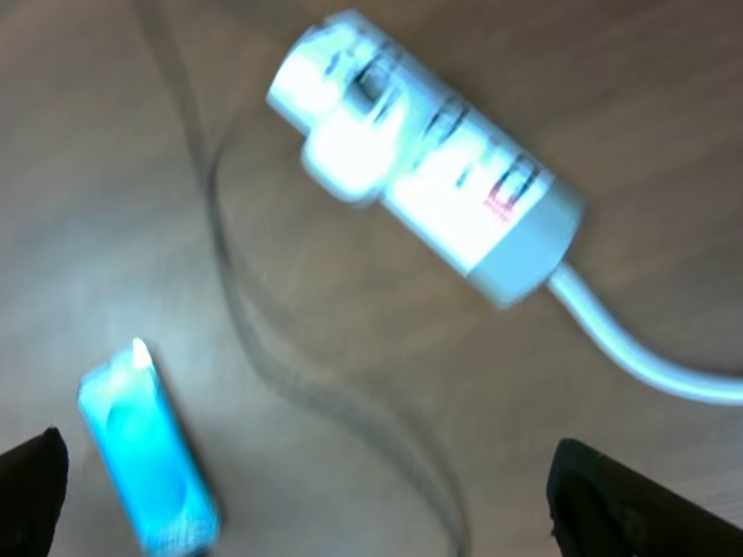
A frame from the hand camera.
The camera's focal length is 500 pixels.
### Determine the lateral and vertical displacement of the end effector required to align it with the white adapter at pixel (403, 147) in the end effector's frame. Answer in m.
right 0.052m; up 0.020m

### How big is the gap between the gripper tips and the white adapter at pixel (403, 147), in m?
0.221m

